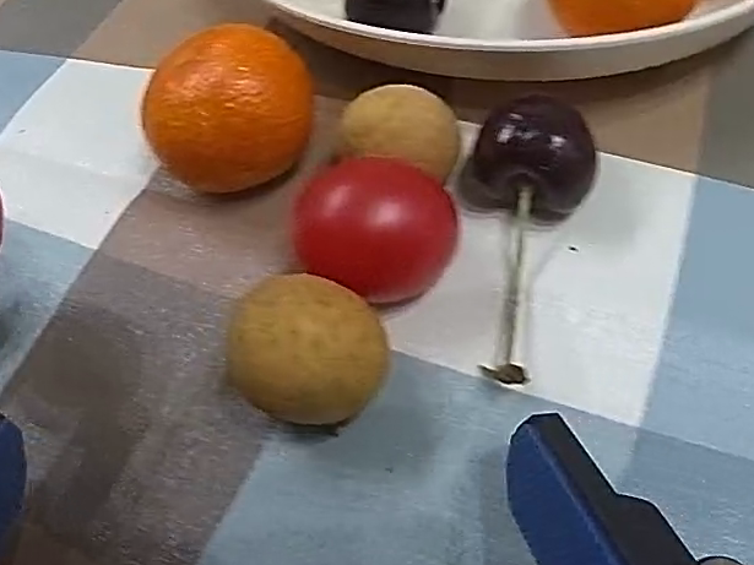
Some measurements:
Q: Which side of the brown longan at (307, 348) is the stemmed cherry at (530, 150) not on, right or left?
A: left
Q: If the stemmed cherry at (530, 150) slid steadily leftward across the picture while the brown longan at (307, 348) stayed put, would their side-to-side gap shrink at first?
A: yes
